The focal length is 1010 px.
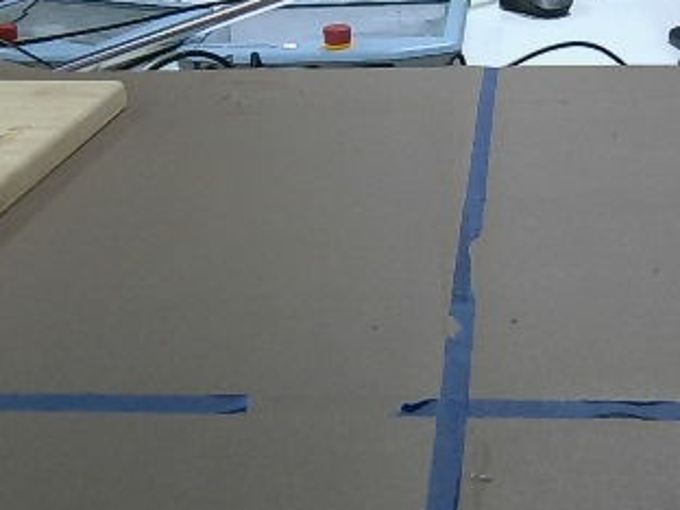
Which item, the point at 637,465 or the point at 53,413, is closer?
the point at 637,465

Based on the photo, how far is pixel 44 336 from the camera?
0.41m

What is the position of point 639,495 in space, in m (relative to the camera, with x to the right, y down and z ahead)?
(0.091, 0.073, 0.301)

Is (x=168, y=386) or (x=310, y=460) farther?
(x=168, y=386)

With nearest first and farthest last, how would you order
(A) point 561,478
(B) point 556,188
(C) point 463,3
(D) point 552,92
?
(A) point 561,478 < (B) point 556,188 < (D) point 552,92 < (C) point 463,3

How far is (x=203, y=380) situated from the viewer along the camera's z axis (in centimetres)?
37.7

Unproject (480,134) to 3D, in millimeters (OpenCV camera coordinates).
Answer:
(82, -71, 582)

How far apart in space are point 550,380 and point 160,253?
19.9 cm

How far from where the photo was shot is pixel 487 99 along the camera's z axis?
0.64m

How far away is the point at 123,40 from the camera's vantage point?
3.565 feet

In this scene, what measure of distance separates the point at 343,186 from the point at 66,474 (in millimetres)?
237

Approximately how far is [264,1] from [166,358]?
785 millimetres

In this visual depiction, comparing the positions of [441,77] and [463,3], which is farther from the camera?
[463,3]

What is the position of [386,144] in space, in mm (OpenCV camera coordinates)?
(27, -63, 577)

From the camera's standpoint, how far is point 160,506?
0.32 m

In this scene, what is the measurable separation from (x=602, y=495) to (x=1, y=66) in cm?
57.3

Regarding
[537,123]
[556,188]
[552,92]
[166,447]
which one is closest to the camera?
[166,447]

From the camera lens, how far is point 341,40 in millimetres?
1015

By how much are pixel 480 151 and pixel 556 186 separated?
0.06 metres

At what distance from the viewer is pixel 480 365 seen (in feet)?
1.22

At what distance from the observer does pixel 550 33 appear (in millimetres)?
1152

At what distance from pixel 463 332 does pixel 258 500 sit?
0.376ft

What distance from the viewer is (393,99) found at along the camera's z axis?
25.45 inches
